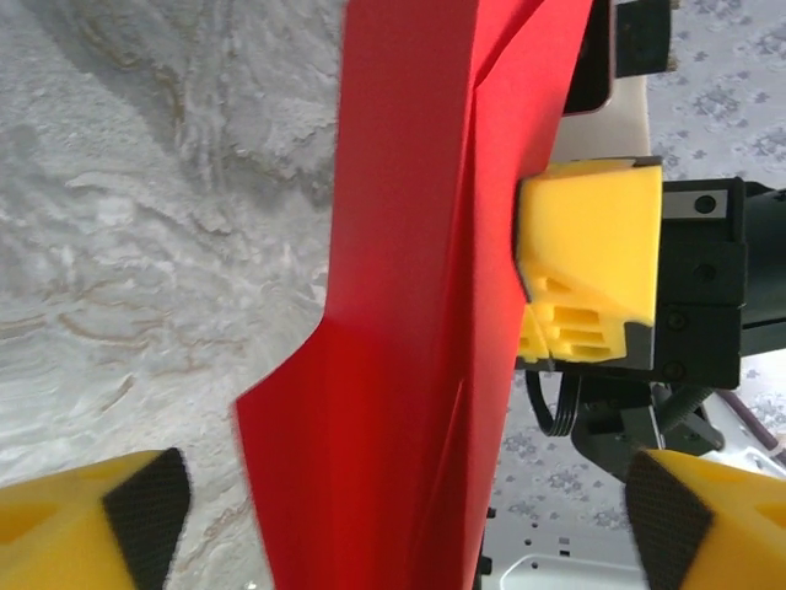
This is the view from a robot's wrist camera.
**Question:** Across and up/down, how far is the red sheet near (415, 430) from where the TCP is pointing?
**Answer:** Adjust 2 mm to the right and 15 mm up.

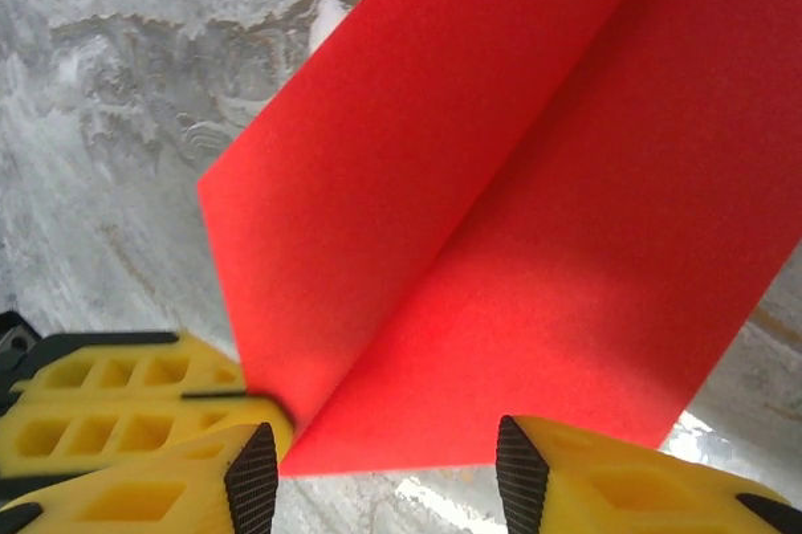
**Question:** Across and up/down, how far is the red paper near (582, 301) from where the TCP is pointing?
**Answer:** Adjust 40 mm to the right and 17 mm up.

